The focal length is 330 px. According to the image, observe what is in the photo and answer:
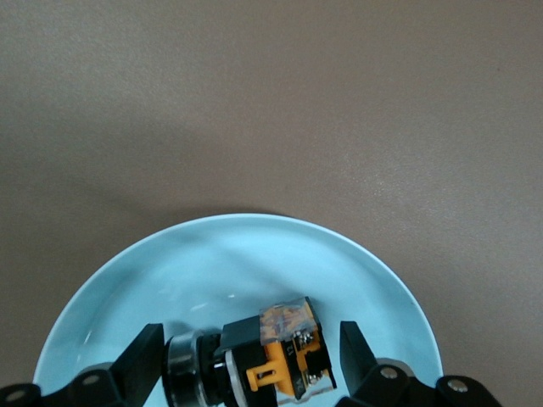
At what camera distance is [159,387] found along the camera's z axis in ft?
0.535

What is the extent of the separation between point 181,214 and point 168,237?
1.7 centimetres

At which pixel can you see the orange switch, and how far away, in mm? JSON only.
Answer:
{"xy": [254, 361], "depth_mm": 129}

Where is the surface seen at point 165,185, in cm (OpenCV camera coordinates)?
(-5.2, -1.0, 15.5)

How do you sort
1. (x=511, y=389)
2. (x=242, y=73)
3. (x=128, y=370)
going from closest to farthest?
(x=128, y=370) → (x=242, y=73) → (x=511, y=389)

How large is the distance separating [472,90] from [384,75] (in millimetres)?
45

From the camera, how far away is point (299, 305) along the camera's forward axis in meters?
0.151

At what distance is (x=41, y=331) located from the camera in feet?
0.519

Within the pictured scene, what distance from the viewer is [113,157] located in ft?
0.501

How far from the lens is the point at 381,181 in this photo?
0.535 feet

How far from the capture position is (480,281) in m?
0.172

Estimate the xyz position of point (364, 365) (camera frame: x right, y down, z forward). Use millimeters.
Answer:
(32, 56, 116)

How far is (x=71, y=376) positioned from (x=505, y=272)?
0.223 metres

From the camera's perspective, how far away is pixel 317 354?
0.131 metres

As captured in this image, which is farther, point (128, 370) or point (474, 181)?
point (474, 181)

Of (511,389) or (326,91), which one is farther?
(511,389)

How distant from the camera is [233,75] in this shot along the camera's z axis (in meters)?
0.153

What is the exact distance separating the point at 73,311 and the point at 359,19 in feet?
0.609
